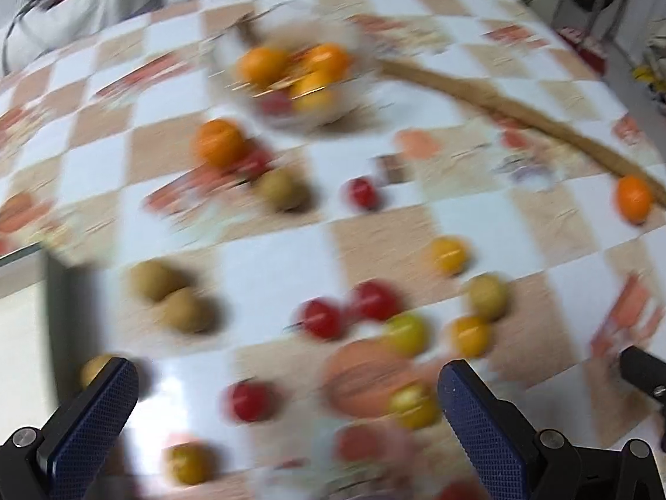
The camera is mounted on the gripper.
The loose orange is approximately 0.033 metres in width.
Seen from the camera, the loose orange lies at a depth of 0.213 metres.
